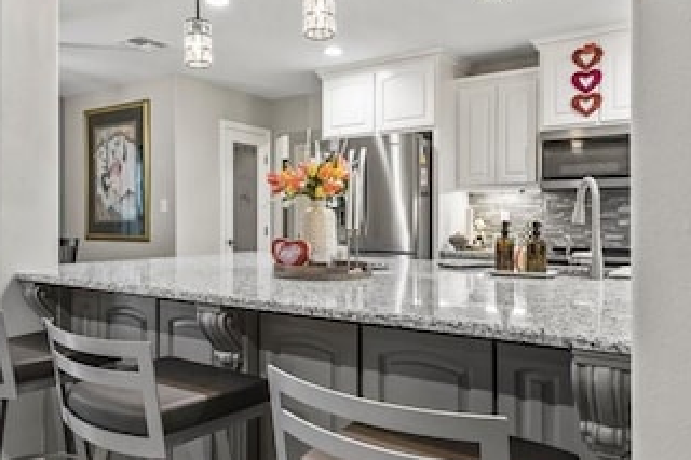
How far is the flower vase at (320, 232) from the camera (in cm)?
224.6
